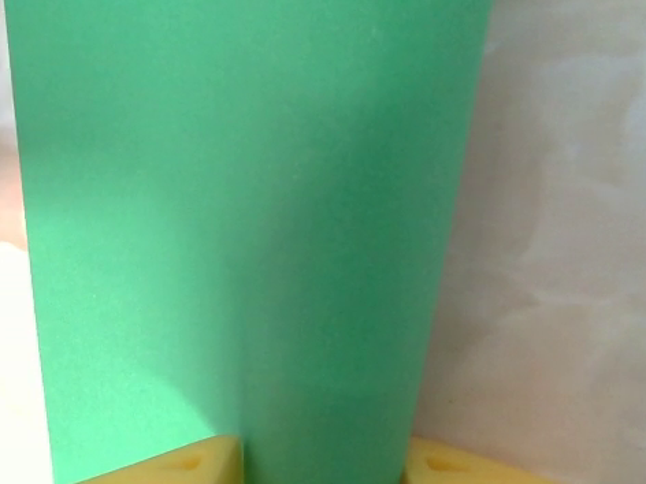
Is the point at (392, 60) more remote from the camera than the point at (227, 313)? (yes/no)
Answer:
No
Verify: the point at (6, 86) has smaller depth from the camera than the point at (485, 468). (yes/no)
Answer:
No
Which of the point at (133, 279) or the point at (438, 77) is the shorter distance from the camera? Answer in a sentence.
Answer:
Of the point at (133, 279) and the point at (438, 77), the camera is closer to the point at (438, 77).
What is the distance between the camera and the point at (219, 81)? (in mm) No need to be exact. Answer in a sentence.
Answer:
Looking through the camera, the point at (219, 81) is about 78 millimeters away.
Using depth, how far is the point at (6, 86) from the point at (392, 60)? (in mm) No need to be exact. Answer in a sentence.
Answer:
Taking depth into account, the point at (6, 86) and the point at (392, 60) are 82 millimeters apart.
